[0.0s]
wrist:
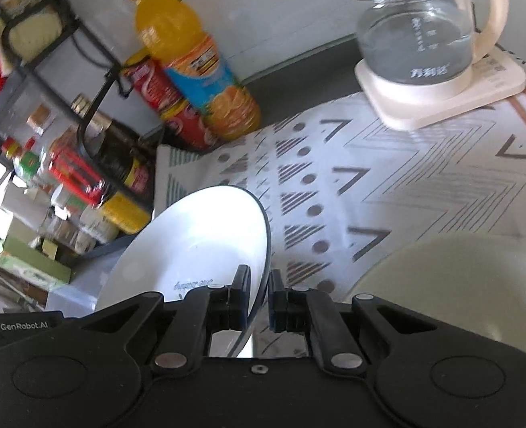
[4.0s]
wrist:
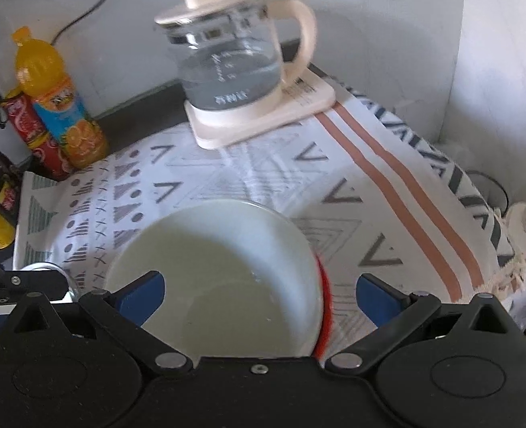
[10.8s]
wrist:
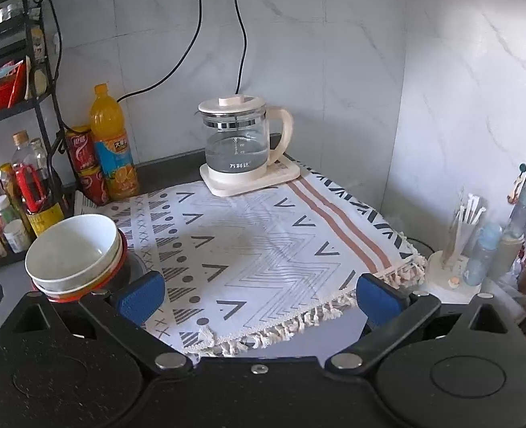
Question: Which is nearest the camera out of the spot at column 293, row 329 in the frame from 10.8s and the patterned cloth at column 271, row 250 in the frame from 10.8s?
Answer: The spot at column 293, row 329 in the frame from 10.8s

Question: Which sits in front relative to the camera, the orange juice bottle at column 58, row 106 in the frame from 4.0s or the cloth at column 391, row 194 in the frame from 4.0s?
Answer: The cloth

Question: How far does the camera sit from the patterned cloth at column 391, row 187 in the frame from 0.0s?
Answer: 11.6 inches

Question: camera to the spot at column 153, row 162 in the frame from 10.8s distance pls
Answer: 29.2 inches

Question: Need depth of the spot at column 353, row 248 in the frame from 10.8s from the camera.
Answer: 20.7 inches

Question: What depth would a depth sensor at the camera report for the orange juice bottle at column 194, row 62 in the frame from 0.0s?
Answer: 13.5 inches

